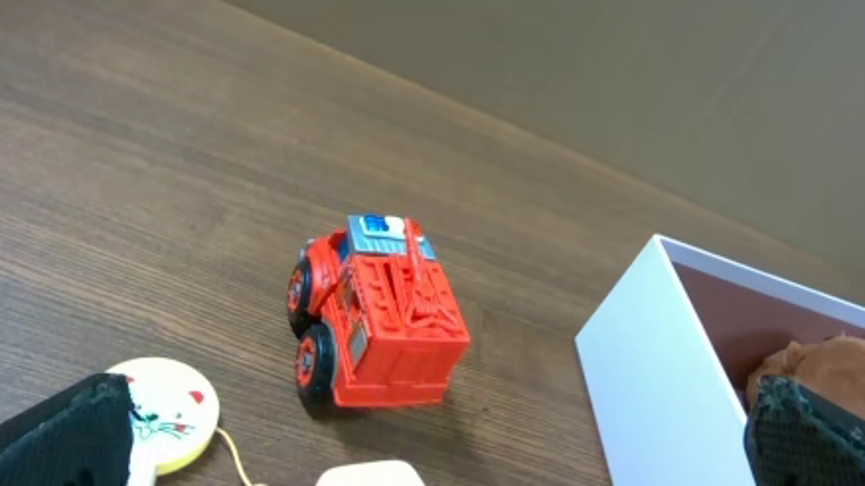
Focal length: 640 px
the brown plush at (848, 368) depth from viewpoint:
14.0 inches
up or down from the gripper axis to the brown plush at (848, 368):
down
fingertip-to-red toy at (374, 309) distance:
6.6 inches
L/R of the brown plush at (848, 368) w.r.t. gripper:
right
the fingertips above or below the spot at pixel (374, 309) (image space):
below
